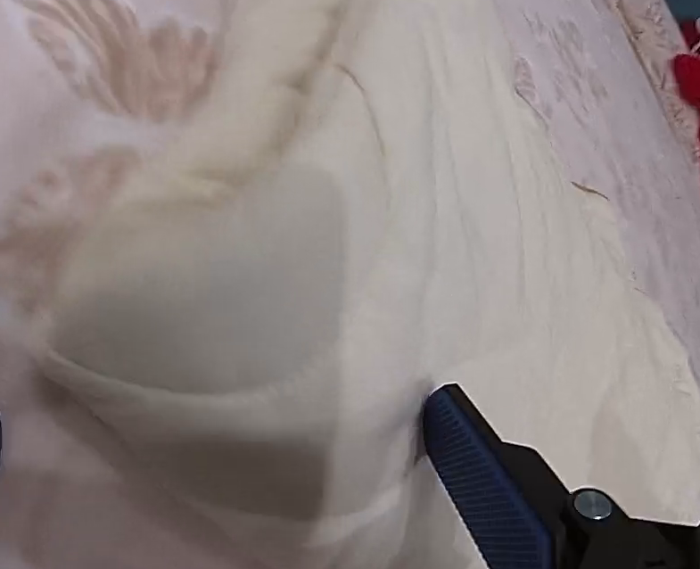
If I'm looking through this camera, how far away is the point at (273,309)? 10.6 cm from the camera.
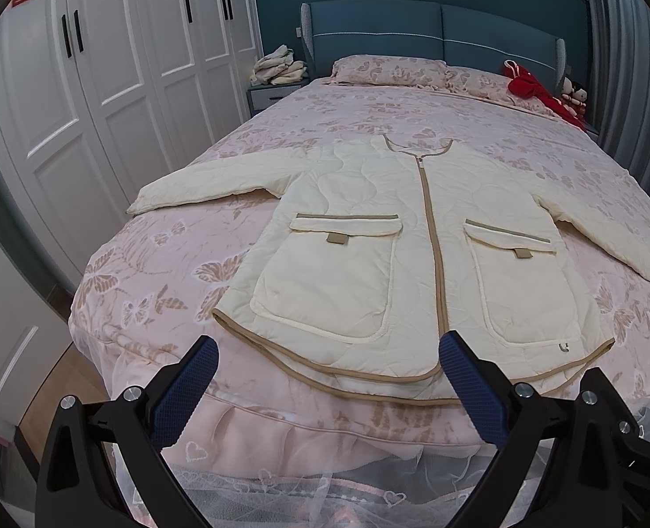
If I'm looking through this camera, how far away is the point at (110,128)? 77.5 cm from the camera.
